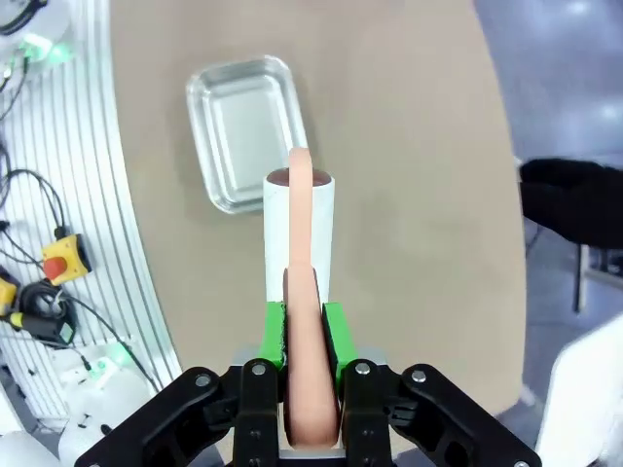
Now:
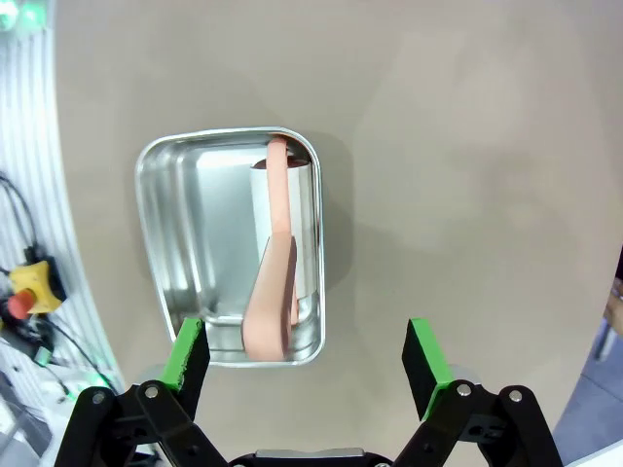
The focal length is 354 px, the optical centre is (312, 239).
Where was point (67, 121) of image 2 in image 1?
[125, 88]
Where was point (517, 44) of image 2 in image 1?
[390, 14]
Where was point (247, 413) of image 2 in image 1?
[263, 295]
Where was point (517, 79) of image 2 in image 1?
[393, 32]
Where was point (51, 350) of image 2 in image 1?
[73, 329]
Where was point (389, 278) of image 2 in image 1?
[345, 156]
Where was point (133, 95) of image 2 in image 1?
[174, 68]
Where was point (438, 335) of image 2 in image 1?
[389, 195]
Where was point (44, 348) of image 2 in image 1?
[67, 325]
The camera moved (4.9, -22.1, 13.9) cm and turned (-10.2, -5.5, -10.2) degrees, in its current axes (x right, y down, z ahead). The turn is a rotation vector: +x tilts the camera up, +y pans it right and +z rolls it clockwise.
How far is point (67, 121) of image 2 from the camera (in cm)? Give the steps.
Match in image 1: (125, 88)
Lens distortion: too large to triangulate
Depth ≈ 26.1 cm
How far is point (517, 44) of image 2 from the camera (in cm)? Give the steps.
Match in image 1: (390, 14)
Lens distortion: too large to triangulate
Depth ≈ 23.5 cm
